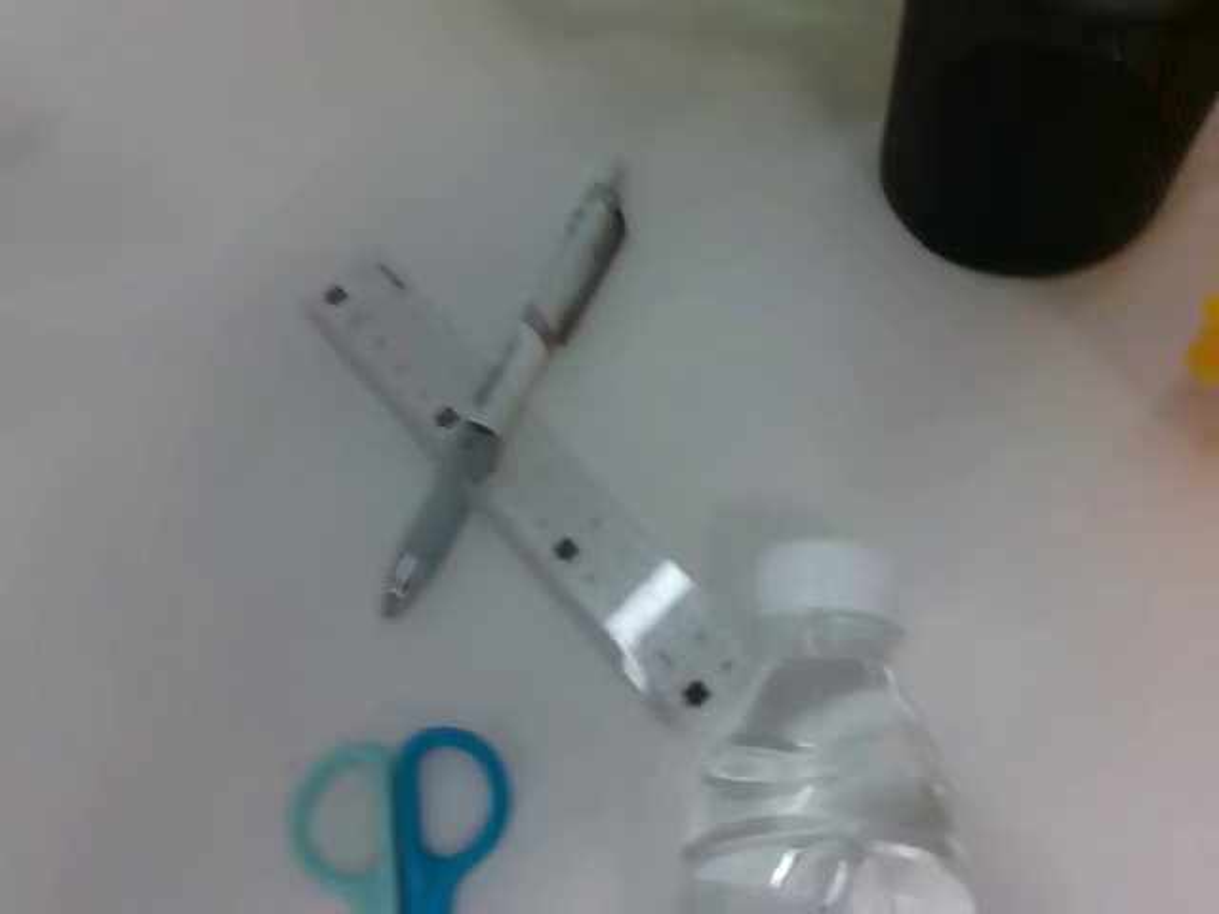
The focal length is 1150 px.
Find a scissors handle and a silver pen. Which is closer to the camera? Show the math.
Scissors handle: at (429, 871), depth ≈ 27.3 cm
Silver pen: at (595, 233), depth ≈ 33.4 cm
Depths: 27.3 < 33.4
Answer: scissors handle
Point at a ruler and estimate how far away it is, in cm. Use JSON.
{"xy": [640, 608], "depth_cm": 29.4}
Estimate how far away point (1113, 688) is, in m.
0.273
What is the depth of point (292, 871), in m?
0.280
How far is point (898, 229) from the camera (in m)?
0.328
